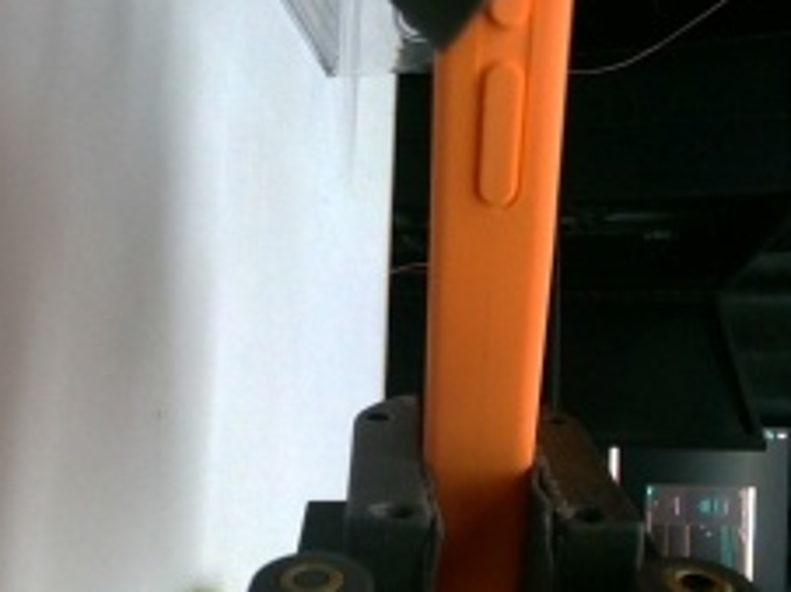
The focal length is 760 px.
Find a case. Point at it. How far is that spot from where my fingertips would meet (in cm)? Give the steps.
Where the fingertips would meet: pixel (444, 447), depth: about 11.2 cm
Case: pixel (491, 317), depth: about 7.8 cm
Ahead = object depth - fingertip depth = 7.8 - 11.2 = -3.4 cm
Right of the fingertips: about 0.2 cm
Down from the fingertips: about -1.5 cm
Distance = sqrt(ahead^2 + right^2 + down^2) = sqrt((-3.4)^2 + 0.2^2 + (-1.5)^2) = 3.7 cm
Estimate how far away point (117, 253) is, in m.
0.185
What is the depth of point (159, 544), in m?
0.207
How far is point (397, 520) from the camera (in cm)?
7.4
